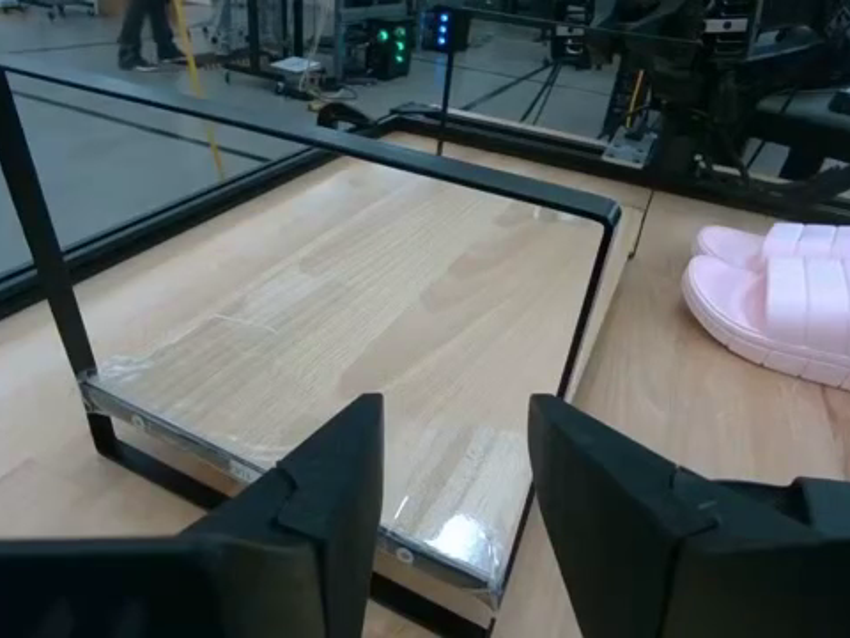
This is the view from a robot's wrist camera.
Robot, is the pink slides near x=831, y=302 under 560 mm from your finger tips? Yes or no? Yes.
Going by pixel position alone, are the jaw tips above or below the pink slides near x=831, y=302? Below.
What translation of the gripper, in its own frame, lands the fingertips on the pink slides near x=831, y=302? Right 270 mm; down 60 mm; forward 265 mm.
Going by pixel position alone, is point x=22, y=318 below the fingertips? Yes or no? No.
